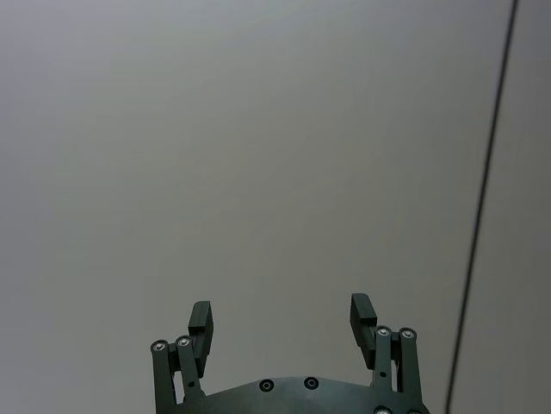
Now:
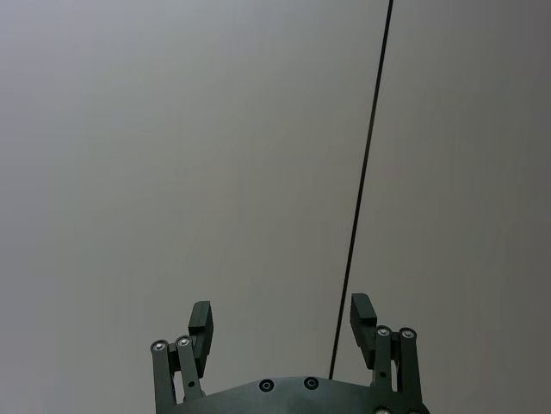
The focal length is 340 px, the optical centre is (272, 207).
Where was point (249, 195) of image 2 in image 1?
[359, 199]
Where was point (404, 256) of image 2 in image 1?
[549, 268]
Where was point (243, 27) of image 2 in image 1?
[352, 16]
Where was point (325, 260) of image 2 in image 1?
[448, 272]
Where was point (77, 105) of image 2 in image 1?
[174, 110]
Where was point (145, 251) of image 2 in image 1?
[244, 260]
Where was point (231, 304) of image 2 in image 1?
[337, 318]
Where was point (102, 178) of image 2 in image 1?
[200, 184]
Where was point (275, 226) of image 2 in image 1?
[389, 233]
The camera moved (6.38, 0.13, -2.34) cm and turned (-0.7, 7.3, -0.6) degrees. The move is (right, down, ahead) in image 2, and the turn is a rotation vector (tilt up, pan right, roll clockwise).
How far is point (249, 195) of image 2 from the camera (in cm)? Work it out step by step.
In image 1: (359, 199)
Lens distortion: small
Without the rotation = (359, 199) rotated by (0.7, -7.3, 0.6) degrees = (314, 196)
Disparity in x = 314 - 249 = 65 px
Pixels from centre = 314 - 272 = 42 px
Depth = (focal length * move right - pixels from centre * move ahead) / disparity = (340 * 6.38 - 42 * (-2.34)) / 65 = (2169.2 - (-98.28)) / 65 = 2267.48 / 65 = 34.9 cm
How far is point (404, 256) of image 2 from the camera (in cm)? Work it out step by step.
In image 1: (549, 268)
Lens distortion: small
Without the rotation = (549, 268) rotated by (0.7, -7.3, 0.6) degrees = (482, 261)
Disparity in x = 482 - 404 = 78 px
Pixels from centre = 482 - 272 = 210 px
Depth = (focal length * move right - pixels from centre * move ahead) / disparity = (340 * 6.38 - 210 * (-2.34)) / 78 = (2169.2 - (-491.4)) / 78 = 2660.6 / 78 = 34.1 cm
